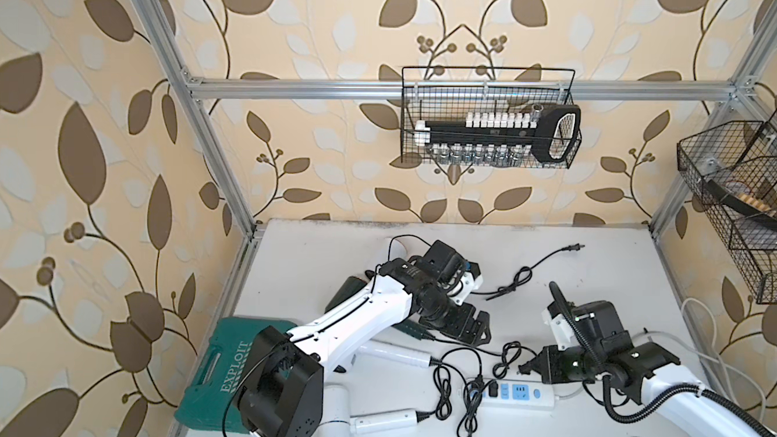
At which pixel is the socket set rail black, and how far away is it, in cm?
(550, 131), 84.9 cm
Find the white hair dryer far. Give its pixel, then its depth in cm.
(524, 275), 111.0 cm
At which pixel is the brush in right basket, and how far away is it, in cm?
(767, 216), 76.7 cm
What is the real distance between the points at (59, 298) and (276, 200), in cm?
62.9
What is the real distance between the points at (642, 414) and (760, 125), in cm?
66.6
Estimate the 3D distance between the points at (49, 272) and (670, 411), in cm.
88.5
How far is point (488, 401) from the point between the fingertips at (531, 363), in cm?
12.0
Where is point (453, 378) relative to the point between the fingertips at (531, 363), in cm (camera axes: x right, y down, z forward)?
-14.9, 5.2, 8.6
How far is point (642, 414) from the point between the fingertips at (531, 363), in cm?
31.9
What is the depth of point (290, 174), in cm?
113.0
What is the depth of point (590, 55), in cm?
88.9
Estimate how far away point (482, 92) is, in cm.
92.4
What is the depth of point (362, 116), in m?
1.009
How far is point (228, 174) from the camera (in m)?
1.120
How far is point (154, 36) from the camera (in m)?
0.840
